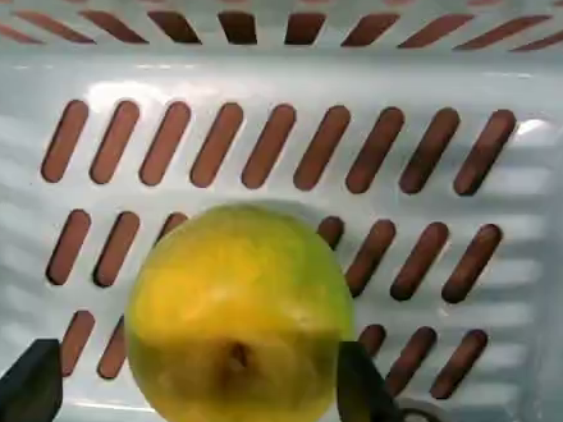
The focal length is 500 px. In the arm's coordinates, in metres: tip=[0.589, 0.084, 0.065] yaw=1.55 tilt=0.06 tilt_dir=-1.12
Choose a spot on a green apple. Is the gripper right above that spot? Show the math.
Green apple: pixel (239, 325)
Where the gripper would land: (202, 350)
Gap right in the image ~ 0.012 m
Gap up in the image ~ 0.011 m
Image right, in the arm's axes = (cos(yaw), sin(yaw)) = (cos(1.55), sin(1.55)) = (0.021, 1.000)
Image up, in the arm's axes = (-sin(yaw), cos(yaw)) = (-1.000, 0.021)
Move = gap right * image right + gap up * image up = 0.012 * (0.021, 1.000) + 0.011 * (-1.000, 0.021) = (-0.011, 0.012) m
New position = tip + move = (0.589, 0.084) + (-0.011, 0.012) = (0.578, 0.096) m
Distance to move = sqrt((-0.011)**2 + 0.012**2) = 0.016 m
Lined up (within 0.02 m)? 0.016 < 0.02, so yes
